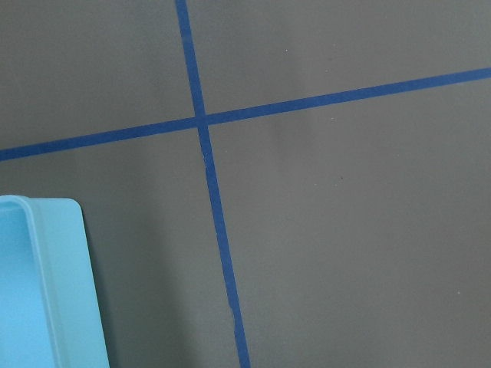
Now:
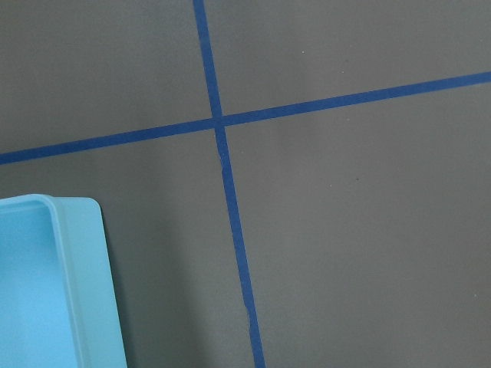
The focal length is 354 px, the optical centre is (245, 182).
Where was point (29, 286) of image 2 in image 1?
[8, 289]
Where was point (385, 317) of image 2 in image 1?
[370, 316]
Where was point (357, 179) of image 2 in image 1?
[341, 177]
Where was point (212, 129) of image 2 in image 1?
[195, 129]
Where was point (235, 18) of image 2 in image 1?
[218, 15]
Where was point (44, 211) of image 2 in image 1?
[20, 213]
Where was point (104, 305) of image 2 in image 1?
[85, 308]
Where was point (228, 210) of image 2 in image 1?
[212, 210]
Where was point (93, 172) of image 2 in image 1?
[74, 173]
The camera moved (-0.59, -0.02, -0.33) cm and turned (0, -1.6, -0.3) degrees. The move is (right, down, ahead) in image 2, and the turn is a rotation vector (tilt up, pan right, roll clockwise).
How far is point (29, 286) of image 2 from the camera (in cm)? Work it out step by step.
Same point in image 1: (8, 289)
Lens distortion: small
Corrected for the turn = (8, 289) rotated by (0, 1.6, 0.3) degrees = (22, 286)
Shift in x = 22 - 29 = -7 px, too small to triangulate
Estimated depth ≈ 34.2 cm
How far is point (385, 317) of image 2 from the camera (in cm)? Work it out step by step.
Same point in image 1: (370, 316)
Lens distortion: small
Corrected for the turn = (370, 316) rotated by (0, 1.6, 0.3) degrees = (381, 318)
Shift in x = 381 - 385 = -4 px, too small to triangulate
Estimated depth ≈ 36.1 cm
